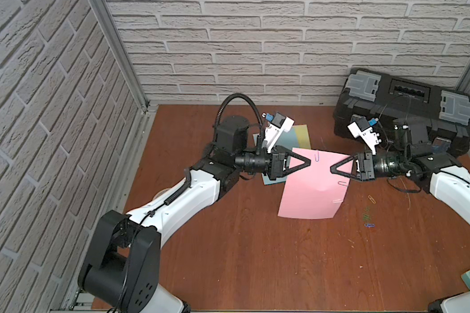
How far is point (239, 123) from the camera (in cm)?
67.1
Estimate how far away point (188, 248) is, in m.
0.883
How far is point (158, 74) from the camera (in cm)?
117.3
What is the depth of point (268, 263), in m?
0.859
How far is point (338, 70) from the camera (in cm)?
115.8
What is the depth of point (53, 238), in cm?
78.4
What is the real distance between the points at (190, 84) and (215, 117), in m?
0.615
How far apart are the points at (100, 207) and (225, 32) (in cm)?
67.0
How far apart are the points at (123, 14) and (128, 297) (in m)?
0.854
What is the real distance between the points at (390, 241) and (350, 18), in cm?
67.6
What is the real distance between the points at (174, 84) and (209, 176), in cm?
70.5
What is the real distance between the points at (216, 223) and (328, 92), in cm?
63.3
